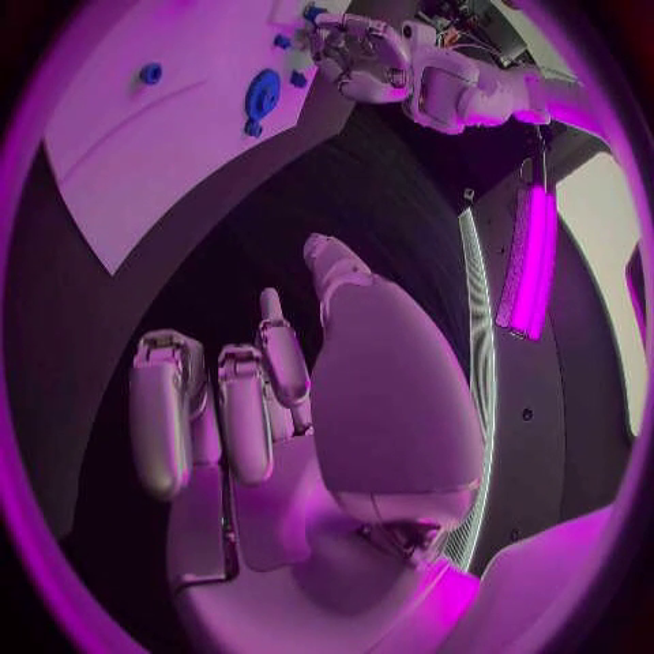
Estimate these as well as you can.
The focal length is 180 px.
Query: Find the distance between the spot at pixel (245, 136) and the camera. (in mm)
Result: about 205 millimetres
Query: Depth to the spot at pixel (195, 160), please. (in mm)
Result: about 153 millimetres
Query: Range to the spot at pixel (209, 166) in mm?
Result: about 182 millimetres
